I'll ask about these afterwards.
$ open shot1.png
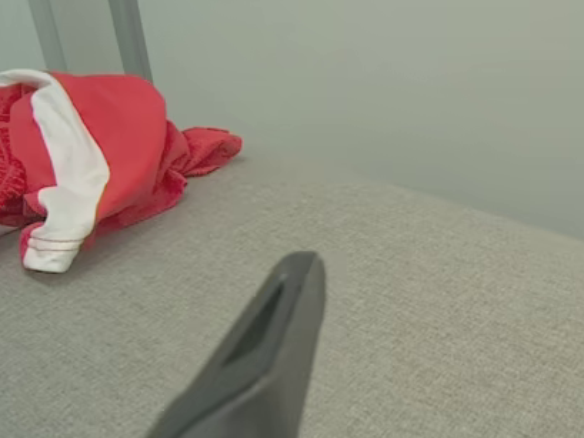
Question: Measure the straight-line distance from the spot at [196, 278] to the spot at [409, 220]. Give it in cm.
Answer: roughly 14 cm

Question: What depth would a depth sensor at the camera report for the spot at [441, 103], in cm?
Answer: roughly 77 cm

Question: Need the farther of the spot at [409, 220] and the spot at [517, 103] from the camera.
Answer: the spot at [517, 103]

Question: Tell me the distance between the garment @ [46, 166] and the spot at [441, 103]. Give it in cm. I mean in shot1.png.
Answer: roughly 44 cm

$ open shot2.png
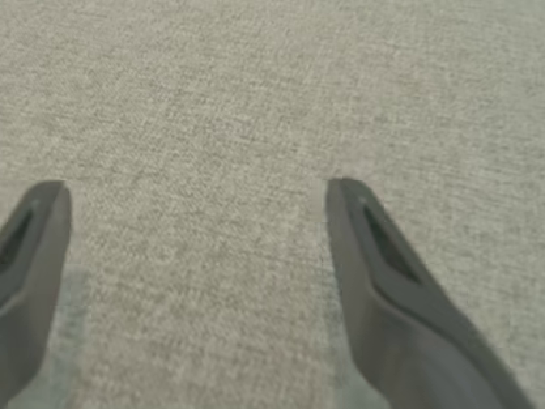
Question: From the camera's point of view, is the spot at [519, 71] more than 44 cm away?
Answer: no

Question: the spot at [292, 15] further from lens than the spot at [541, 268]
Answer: yes

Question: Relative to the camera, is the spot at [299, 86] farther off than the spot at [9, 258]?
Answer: yes

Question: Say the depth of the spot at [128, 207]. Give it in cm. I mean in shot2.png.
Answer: roughly 13 cm

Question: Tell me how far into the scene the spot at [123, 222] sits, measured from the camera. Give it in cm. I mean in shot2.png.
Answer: roughly 13 cm

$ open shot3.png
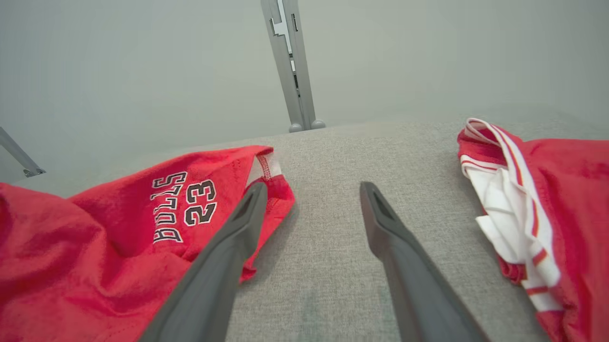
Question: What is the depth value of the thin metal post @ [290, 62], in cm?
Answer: roughly 56 cm

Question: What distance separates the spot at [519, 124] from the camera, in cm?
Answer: roughly 27 cm

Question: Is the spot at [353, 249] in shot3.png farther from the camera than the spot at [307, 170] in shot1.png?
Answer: no

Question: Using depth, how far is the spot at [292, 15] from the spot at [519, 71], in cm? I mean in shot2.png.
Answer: roughly 6 cm

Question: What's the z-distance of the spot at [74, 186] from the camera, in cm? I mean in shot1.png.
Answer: roughly 45 cm

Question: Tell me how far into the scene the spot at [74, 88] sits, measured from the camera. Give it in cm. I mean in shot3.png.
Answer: roughly 62 cm

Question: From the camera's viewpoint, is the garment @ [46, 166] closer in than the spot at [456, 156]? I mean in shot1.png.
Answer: yes

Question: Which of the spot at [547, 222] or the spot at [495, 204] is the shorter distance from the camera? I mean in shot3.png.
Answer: the spot at [547, 222]

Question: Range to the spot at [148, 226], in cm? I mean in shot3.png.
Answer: roughly 18 cm

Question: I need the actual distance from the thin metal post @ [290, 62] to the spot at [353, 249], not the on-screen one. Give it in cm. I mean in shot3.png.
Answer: roughly 51 cm

